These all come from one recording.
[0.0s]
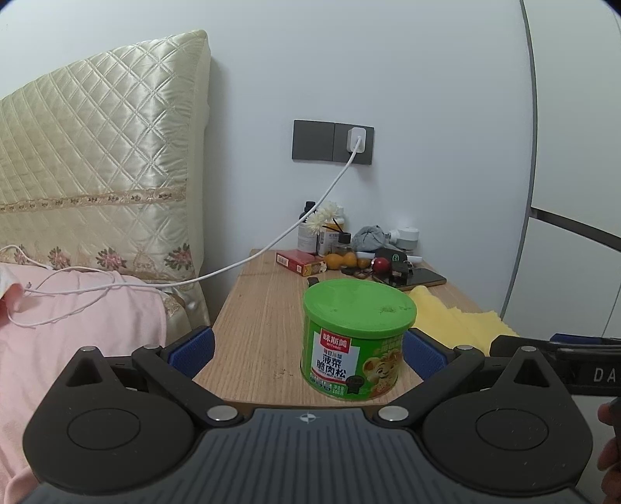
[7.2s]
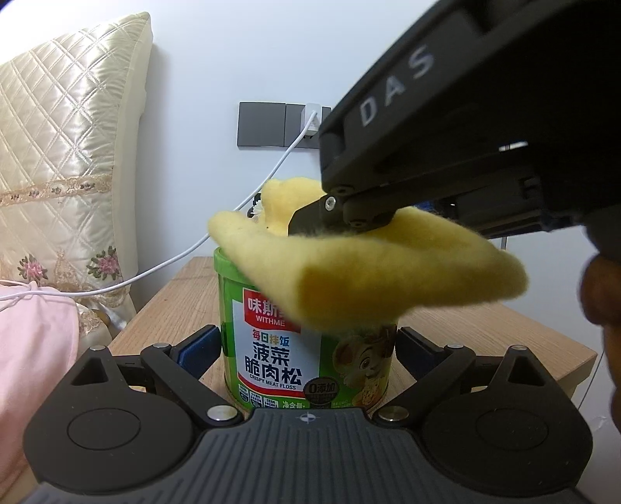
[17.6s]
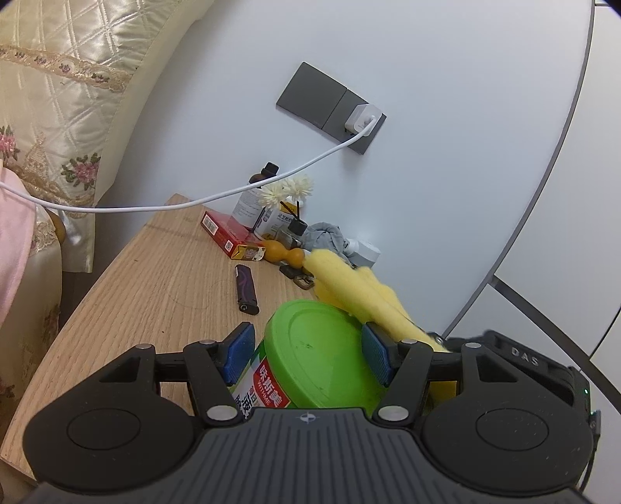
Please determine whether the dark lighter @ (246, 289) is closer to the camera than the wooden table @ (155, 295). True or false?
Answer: False
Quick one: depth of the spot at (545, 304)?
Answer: Estimated at 495 mm.
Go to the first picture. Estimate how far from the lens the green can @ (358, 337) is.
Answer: Estimated at 218 mm.
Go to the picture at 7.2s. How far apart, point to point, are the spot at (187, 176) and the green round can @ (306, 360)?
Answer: My estimate is 487 mm.
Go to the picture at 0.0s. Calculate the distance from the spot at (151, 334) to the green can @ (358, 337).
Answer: approx 316 mm
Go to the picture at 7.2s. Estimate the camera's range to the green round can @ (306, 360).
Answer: Somewhere near 106 mm.
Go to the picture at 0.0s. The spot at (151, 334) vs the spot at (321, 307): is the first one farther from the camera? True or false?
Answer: True
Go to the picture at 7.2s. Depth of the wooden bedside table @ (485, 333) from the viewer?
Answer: The depth is 228 mm.
